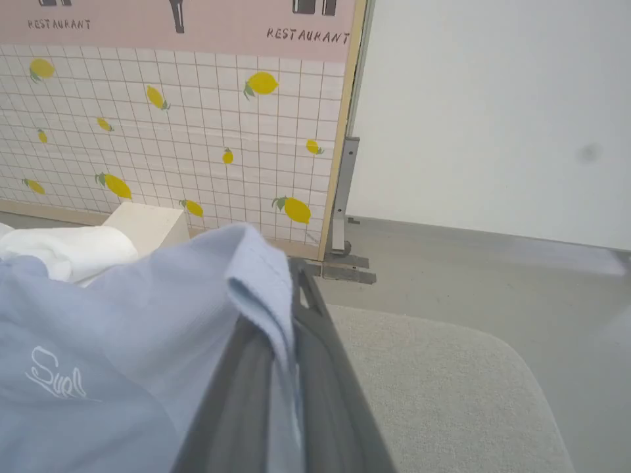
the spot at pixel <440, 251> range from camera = 47.8in
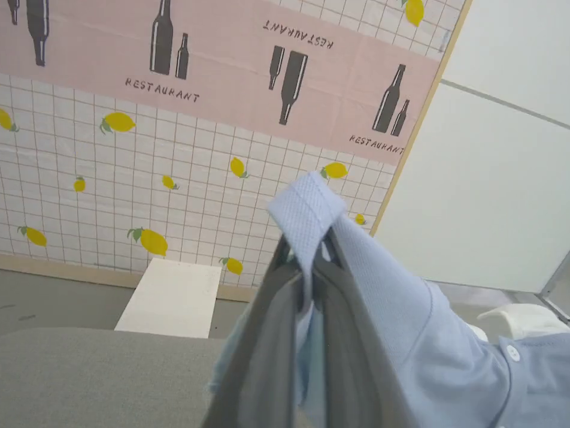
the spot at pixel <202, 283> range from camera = 35.6in
